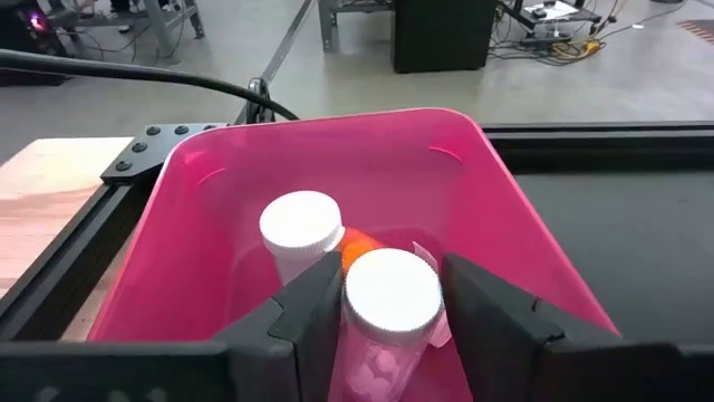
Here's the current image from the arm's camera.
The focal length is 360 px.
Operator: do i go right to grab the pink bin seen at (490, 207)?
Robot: yes
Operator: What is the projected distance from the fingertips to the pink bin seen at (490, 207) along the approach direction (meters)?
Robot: approximately 0.033m
